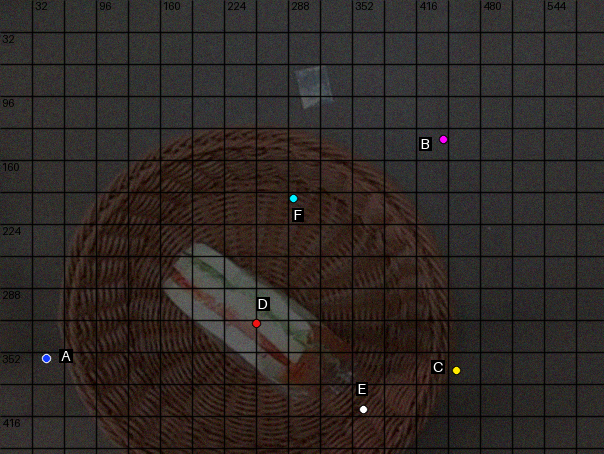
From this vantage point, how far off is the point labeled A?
About 591 mm.
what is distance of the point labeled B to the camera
About 541 mm.
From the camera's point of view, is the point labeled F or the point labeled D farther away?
The point labeled F.
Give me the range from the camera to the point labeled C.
About 550 mm.
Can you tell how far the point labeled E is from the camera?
About 544 mm.
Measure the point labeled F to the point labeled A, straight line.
About 254 mm.
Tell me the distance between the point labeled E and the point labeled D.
About 145 mm.
